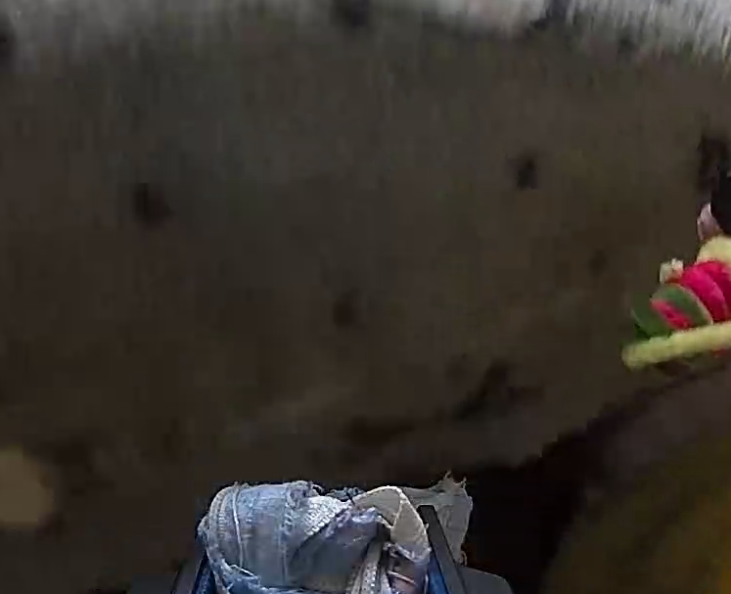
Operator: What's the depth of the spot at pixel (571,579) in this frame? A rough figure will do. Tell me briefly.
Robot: The depth is 0.41 metres.
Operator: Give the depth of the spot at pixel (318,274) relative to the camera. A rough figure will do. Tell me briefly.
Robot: About 0.16 metres from the camera.
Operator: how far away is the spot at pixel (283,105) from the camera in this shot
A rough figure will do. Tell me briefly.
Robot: Looks like 0.13 metres.
